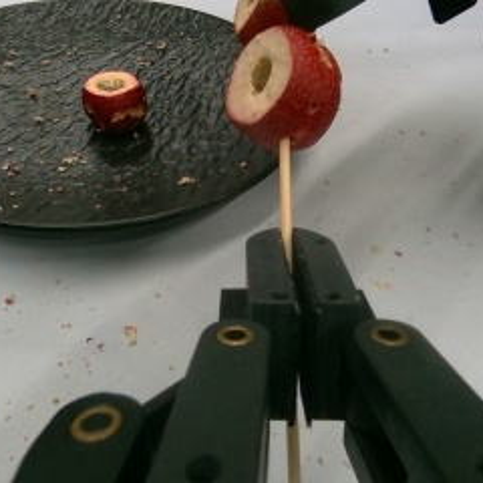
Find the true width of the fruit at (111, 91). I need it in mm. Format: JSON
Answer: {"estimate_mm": 28}
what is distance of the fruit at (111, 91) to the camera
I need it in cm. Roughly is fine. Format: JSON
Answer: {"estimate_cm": 20}
